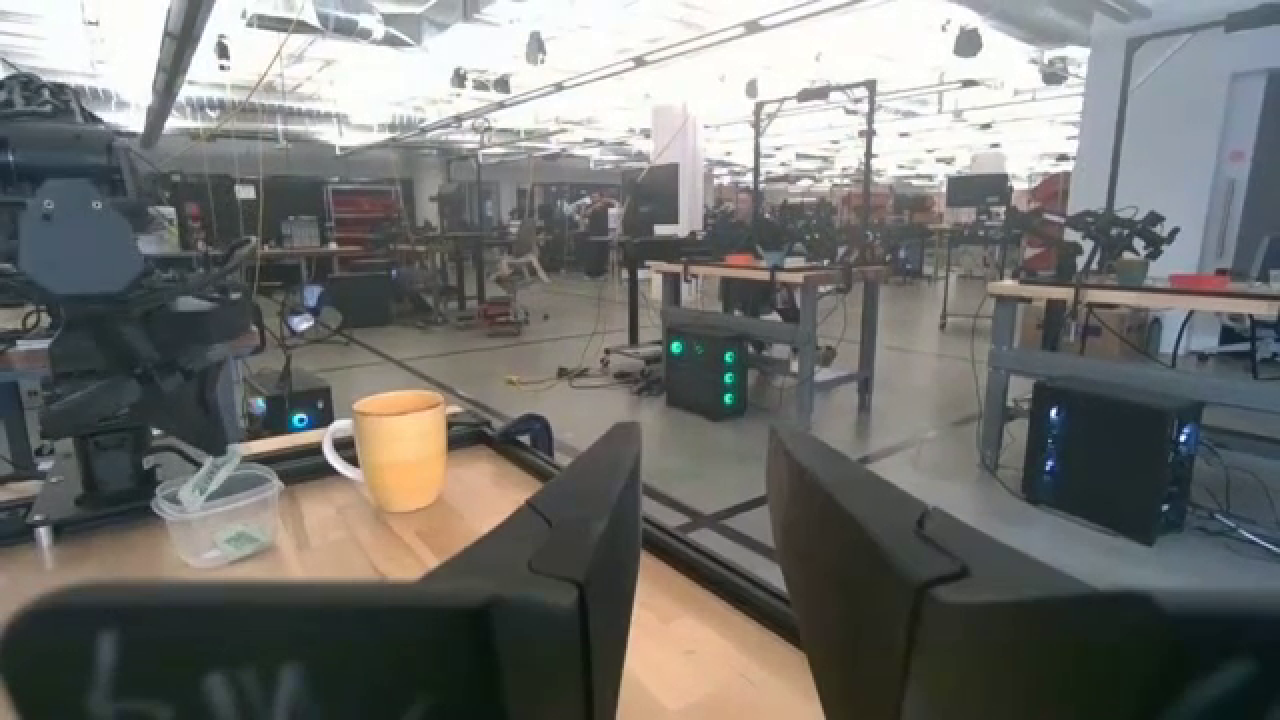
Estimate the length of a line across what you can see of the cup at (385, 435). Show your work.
Real size ≈ 11.0 cm
Edge pixels: (385, 395), (385, 509)
Apparent size = 509 - 395 = 114 px
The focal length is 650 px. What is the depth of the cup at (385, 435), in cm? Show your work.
Distance from the camera = focal length × real size / apparent size = 650 × 11.0 / 114 = 62.7 cm
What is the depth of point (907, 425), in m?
3.554
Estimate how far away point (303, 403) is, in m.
2.569
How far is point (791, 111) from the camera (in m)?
4.676
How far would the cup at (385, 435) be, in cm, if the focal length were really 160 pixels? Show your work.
Distance from the camera = focal length × real size / apparent size = 160 × 11.0 / 114 = 15.4 cm
